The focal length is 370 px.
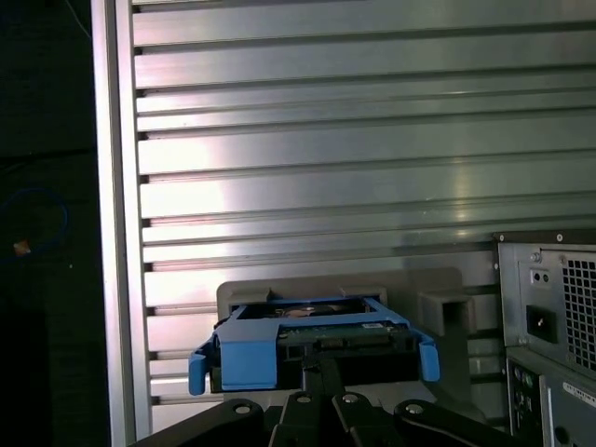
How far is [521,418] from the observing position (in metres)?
0.301

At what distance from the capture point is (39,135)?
3.781 feet

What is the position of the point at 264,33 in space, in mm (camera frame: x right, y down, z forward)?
(-31, -178, 336)

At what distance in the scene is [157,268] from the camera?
0.331 metres

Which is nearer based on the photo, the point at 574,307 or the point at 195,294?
the point at 574,307

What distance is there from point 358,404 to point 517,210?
301 mm

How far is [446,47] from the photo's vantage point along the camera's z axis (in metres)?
0.337

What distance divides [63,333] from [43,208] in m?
0.398

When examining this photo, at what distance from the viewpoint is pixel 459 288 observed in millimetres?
327

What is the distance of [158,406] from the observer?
0.326 meters

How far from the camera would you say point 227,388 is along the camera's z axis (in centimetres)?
16.9

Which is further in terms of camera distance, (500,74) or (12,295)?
(12,295)

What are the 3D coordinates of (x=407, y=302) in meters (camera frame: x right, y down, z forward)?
(0.096, 0.065, 0.325)

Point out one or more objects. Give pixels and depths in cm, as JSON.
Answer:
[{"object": "disk", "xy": [317, 328], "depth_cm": 20.2}]

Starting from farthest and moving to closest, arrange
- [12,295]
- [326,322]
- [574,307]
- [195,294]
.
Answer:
1. [12,295]
2. [195,294]
3. [574,307]
4. [326,322]

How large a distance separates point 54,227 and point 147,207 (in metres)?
1.026

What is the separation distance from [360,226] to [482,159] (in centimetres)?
12.9

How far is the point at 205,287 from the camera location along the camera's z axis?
1.081 ft
